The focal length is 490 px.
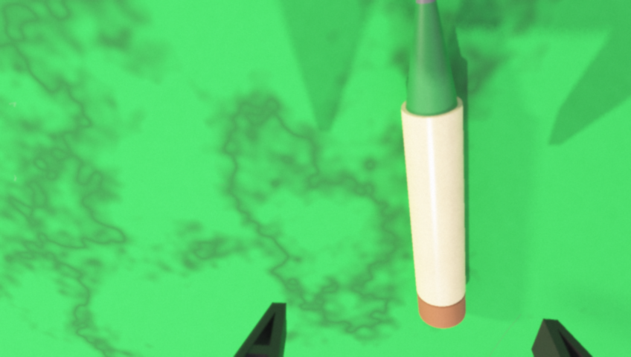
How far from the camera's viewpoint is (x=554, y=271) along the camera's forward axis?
175 mm

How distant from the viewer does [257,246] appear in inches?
7.03

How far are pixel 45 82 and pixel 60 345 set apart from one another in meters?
0.126

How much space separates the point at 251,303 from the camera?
0.638ft

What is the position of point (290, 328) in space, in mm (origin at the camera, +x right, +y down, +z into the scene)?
(-10, 61, 201)

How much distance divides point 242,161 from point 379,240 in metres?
0.055

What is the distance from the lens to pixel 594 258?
171 millimetres

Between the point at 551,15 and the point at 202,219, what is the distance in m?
0.125

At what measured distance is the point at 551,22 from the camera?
5.14 inches

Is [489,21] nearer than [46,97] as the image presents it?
Yes

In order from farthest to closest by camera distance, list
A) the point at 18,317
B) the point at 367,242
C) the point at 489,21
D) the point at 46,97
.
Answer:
the point at 18,317 → the point at 367,242 → the point at 46,97 → the point at 489,21

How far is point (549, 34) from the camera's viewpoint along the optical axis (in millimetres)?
132

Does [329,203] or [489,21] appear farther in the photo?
[329,203]

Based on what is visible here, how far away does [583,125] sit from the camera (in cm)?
14.5

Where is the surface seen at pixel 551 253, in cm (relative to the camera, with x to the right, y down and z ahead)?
(8.2, 2.6, 17.1)

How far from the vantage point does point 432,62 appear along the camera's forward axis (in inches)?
4.92

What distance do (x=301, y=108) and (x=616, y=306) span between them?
13.8 centimetres
